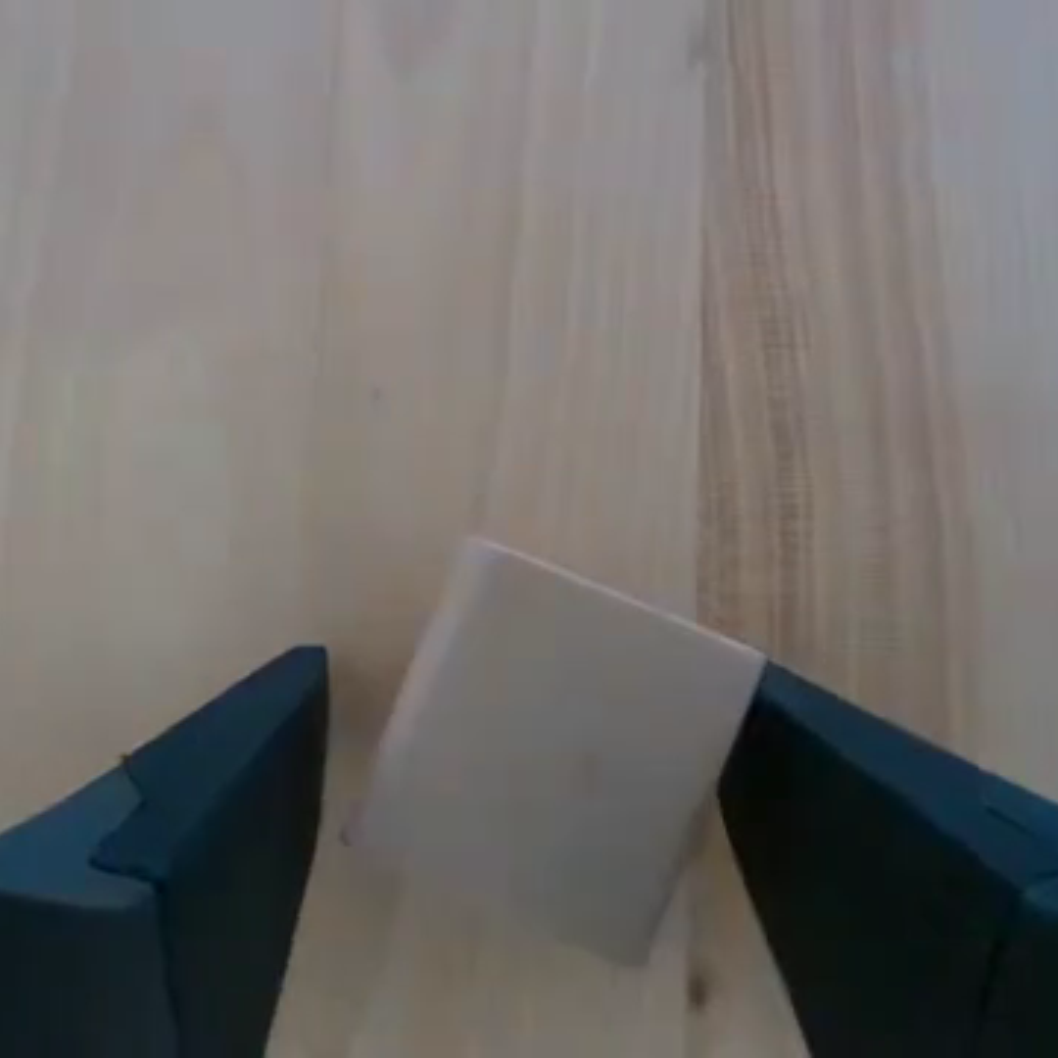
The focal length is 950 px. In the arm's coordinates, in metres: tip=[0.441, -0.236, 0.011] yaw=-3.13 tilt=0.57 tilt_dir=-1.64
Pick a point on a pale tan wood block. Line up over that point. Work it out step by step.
Pale tan wood block: at (548, 759)
Going straight down, the gripper lands at: (510, 703)
Gap right in the picture ≈ 0.002 m
Gap up in the picture ≈ -0.006 m
Picture right, in the arm's axes = (cos(yaw), sin(yaw)) = (cos(-3.13), sin(-3.13)) = (-1.000, -0.012)
Picture up, in the arm's axes = (-sin(yaw), cos(yaw)) = (0.012, -1.000)
Move = gap right * picture right + gap up * picture up = 0.002 * (-1.000, -0.012) + (-0.006) * (0.012, -1.000) = (-0.002, 0.006) m
New position = tip + move = (0.441, -0.236) + (-0.002, 0.006) = (0.439, -0.230) m
Length of the move = sqrt((-0.002)^2 + 0.006^2) = 0.006 m
Lined up before the move (within 0.02 m)? 0.006 < 0.02, so yes
